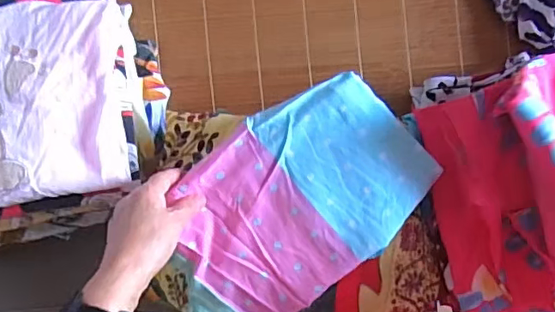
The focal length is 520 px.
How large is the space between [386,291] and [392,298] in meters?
0.01

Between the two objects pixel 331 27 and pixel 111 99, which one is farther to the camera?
pixel 331 27

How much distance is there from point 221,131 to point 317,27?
0.629ft

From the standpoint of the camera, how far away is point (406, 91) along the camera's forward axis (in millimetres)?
620

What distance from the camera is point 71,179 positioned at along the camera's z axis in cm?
52.7

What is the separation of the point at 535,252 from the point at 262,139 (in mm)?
302

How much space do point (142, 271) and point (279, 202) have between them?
14.9 centimetres

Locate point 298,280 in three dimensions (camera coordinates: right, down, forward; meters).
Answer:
(0.022, 0.124, 0.522)

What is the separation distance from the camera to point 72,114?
0.53 m

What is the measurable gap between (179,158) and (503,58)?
39.9cm

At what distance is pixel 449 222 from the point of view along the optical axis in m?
0.54

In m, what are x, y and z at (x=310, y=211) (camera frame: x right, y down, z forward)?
(0.033, 0.054, 0.511)

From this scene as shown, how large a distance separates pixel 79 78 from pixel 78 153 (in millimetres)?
74

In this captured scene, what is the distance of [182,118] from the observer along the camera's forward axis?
0.57 m

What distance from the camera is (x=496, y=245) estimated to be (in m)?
0.53

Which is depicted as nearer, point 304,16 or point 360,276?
point 360,276

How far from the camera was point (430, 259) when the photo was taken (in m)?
0.56

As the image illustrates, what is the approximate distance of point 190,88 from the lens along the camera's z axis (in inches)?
25.54

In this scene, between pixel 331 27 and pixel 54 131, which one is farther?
pixel 331 27

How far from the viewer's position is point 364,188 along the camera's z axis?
51.0 cm

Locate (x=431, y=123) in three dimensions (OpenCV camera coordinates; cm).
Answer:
(16.2, -3.5, 54.1)
